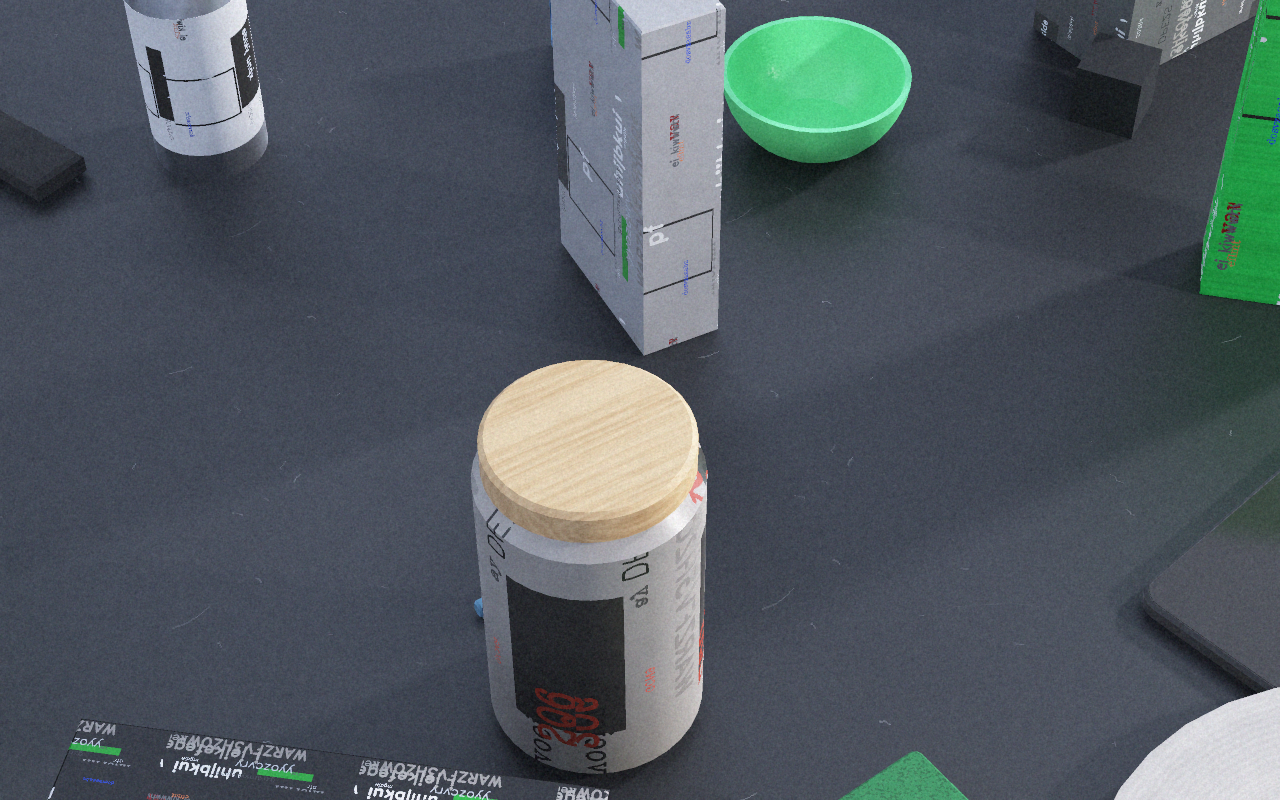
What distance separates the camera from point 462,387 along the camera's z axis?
0.955 meters

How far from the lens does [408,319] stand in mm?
986

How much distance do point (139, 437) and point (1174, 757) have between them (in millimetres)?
448

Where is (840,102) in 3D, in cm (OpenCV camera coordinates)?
(10.0, -14.8, 108.6)

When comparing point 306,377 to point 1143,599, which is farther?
point 306,377

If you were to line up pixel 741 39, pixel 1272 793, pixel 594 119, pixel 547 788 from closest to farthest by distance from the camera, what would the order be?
pixel 547 788 → pixel 1272 793 → pixel 594 119 → pixel 741 39

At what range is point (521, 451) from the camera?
0.728 m

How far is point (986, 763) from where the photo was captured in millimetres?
815

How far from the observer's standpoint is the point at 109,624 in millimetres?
864

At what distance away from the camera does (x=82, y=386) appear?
95.7 centimetres

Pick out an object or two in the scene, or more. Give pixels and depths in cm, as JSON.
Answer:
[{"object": "cube", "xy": [1114, 85], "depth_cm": 105.5}, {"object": "box", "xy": [643, 158], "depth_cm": 88.7}]

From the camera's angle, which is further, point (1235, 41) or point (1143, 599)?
point (1235, 41)

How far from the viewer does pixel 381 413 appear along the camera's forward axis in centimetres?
94.4

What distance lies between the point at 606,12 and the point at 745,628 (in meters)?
0.251

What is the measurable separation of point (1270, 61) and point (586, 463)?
36.4 centimetres

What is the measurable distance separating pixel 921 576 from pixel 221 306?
0.344 metres

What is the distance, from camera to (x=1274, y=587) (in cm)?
86.2

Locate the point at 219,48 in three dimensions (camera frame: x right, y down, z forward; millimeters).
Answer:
(-194, -162, 1007)
